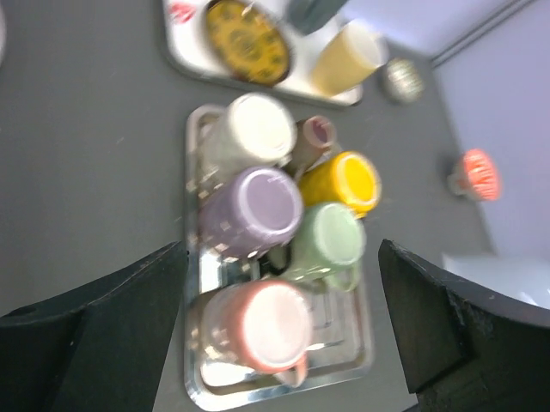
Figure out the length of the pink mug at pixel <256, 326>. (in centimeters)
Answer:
11.1 centimeters
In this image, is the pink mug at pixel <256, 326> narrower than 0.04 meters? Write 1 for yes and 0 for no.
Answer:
0
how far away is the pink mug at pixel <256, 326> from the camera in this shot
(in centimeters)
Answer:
29.1 centimeters
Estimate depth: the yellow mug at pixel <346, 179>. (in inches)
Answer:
16.4 inches
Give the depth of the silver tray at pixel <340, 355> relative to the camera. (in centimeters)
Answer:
43.6 centimeters
